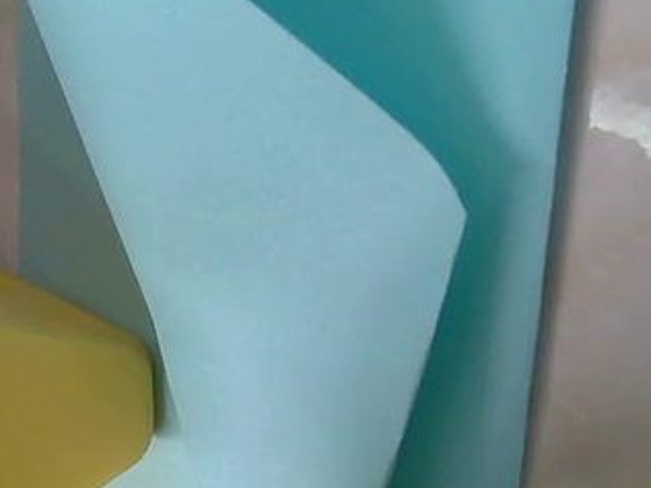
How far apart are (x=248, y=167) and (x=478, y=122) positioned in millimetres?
28

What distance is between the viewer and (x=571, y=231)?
2.77 inches

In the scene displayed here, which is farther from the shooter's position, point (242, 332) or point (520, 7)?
point (242, 332)

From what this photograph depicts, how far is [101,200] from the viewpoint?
0.386 ft

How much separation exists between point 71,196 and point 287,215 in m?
0.05

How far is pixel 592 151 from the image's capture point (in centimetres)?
6.9

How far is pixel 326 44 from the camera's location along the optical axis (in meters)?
0.09

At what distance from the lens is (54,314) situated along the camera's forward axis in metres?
0.10

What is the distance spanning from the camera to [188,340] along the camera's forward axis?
0.10m

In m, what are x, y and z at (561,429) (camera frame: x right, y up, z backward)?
(0.021, -0.017, -0.071)

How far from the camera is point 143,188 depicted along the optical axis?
0.341 ft

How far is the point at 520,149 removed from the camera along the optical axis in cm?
7.2

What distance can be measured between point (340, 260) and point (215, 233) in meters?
0.02

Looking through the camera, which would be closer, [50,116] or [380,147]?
[380,147]

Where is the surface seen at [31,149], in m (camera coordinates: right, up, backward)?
(-0.046, 0.015, -0.130)

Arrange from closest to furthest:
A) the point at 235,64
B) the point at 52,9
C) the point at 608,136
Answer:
the point at 608,136, the point at 235,64, the point at 52,9
